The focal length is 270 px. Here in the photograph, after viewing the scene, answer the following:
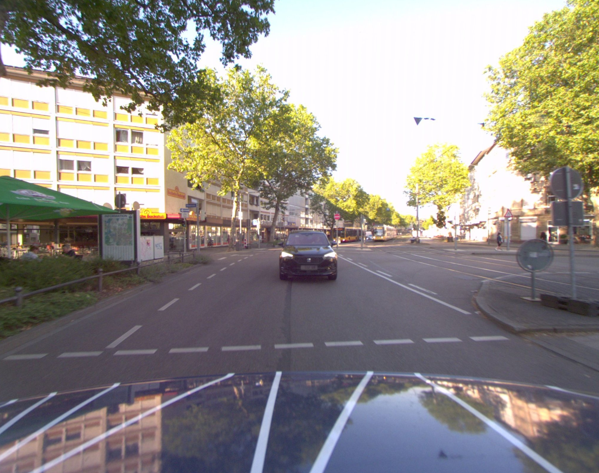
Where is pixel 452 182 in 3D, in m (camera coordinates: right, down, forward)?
(24.72, -8.93, 46.45)

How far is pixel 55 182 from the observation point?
68.1 feet

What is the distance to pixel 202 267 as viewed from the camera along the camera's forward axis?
42.7 ft

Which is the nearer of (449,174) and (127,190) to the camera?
(127,190)

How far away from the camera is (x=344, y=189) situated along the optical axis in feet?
230

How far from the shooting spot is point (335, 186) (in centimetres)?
7036

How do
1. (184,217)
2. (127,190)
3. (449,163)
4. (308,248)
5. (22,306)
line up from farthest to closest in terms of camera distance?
(449,163), (127,190), (184,217), (308,248), (22,306)

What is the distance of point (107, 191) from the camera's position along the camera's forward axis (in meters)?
22.4

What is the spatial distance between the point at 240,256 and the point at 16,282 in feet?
50.7

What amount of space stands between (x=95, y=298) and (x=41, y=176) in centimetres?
2261

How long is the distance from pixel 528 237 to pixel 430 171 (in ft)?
60.5

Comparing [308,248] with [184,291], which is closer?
[184,291]

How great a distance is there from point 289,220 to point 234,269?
52409 mm

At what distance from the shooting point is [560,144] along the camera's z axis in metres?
23.4

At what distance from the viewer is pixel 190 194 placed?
97.5 ft

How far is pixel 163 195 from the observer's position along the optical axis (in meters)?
24.4

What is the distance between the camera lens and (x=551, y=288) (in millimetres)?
8486

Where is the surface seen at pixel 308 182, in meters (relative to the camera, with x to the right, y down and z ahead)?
(1.15, -8.83, 44.81)

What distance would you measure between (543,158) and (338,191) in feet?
153

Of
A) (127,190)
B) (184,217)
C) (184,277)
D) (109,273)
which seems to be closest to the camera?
(109,273)

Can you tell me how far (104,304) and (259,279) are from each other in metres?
4.90

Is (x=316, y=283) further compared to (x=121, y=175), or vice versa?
(x=121, y=175)

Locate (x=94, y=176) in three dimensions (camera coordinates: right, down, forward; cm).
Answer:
(-1778, -514, 2200)
